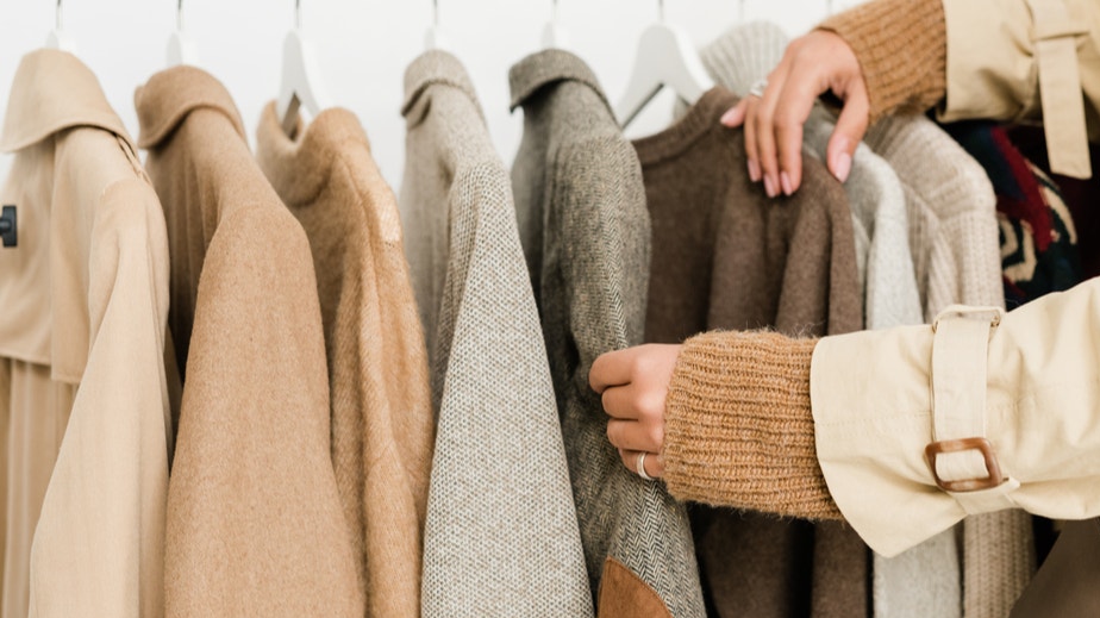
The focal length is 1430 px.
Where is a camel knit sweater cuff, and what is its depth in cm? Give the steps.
Pixel: (744, 426)
Endpoints: (713, 332), (773, 513)
Size in the image = √((773 − 713)² + (513 − 332)²) = 191 px
Actual size ≈ 11.0 cm
Distance = focal length × actual size / size in the image = 1430 × 11.0 / 191 = 82.4 cm
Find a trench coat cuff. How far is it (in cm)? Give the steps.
Pixel: (901, 426)
Endpoints: (899, 551), (907, 329)
Size in the image = √((907 − 899)² + (551 − 329)²) = 222 px
Actual size ≈ 12.4 cm
Distance = focal length × actual size / size in the image = 1430 × 12.4 / 222 = 79.9 cm
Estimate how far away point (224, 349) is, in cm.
76.6
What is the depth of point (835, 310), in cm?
92.8
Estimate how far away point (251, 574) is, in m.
0.75
